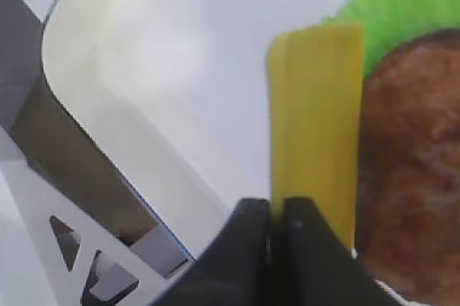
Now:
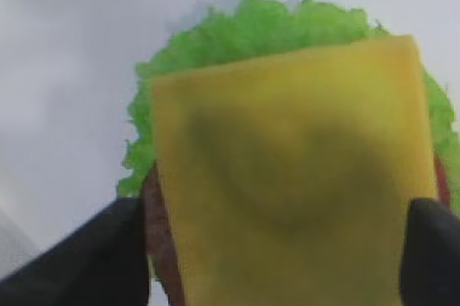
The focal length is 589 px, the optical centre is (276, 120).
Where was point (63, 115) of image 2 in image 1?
[242, 71]
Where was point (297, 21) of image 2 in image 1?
out of view
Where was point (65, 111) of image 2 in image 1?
[245, 67]
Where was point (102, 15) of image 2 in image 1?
out of view
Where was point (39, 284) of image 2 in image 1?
on the gripper
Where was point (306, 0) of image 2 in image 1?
out of view
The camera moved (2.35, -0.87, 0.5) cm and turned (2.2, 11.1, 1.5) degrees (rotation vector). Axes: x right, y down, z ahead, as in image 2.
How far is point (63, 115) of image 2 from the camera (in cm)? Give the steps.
Match in image 1: (242, 71)
Lens distortion: small
Corrected for the turn = (242, 71) rotated by (-2.2, -11.1, -1.5) degrees = (124, 95)
Parallax in x = 124 − 63 = 61 px
Pixels from centre = 124 − 276 = -152 px
Depth = (focal length × move right − pixels from centre × move ahead) ÷ parallax = (589 × 2.35 − (-152) × 0.5) ÷ 61 = (1384.15 − (-76)) ÷ 61 = 1460.15 ÷ 61 = 23.9 cm
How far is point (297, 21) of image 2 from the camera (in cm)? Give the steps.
Match in image 1: out of view, so can't triangulate
Depth by eye ≈ 19.1 cm
